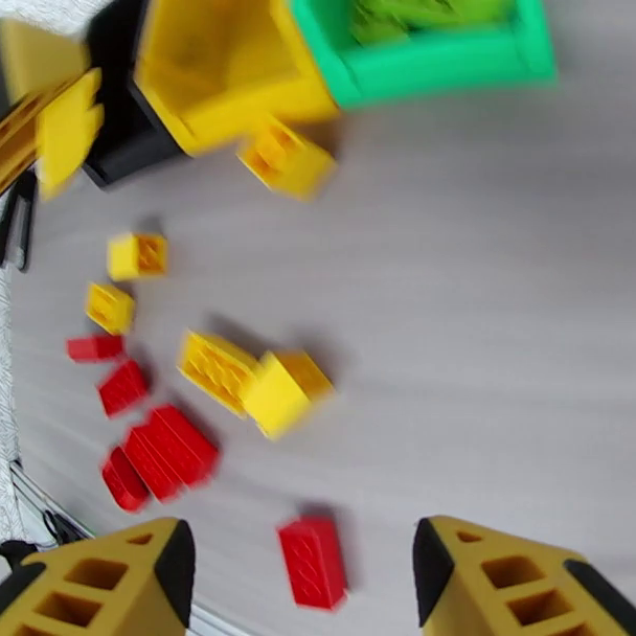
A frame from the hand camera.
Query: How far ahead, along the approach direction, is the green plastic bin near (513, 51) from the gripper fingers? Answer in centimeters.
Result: 14.0 centimeters more.
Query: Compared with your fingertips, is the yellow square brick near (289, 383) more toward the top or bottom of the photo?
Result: The yellow square brick near (289, 383) is closer to the top edge than the fingertips.
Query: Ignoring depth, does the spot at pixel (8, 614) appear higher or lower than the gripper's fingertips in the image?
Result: In the image, the spot at pixel (8, 614) appears lower than the gripper's fingertips.
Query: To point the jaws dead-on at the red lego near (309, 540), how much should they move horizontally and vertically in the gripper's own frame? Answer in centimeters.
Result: The sideways and vertical offset from the gripper's axis to the red lego near (309, 540) is 0.4 centimeters to the left and 15.2 centimeters down.
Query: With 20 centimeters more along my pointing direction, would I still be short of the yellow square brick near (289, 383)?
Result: No.
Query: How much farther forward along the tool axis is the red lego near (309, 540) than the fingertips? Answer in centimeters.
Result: Something like 10.3 centimeters.
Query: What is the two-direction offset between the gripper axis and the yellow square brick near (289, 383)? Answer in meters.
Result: You'd move 0.014 meters to the left and 0.056 meters down.
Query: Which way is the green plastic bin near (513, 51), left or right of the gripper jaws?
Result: Right, I think.
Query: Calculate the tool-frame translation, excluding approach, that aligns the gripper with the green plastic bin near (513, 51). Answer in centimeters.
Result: The sideways and vertical offset from the gripper's axis to the green plastic bin near (513, 51) is 9.1 centimeters to the right and 12.3 centimeters up.
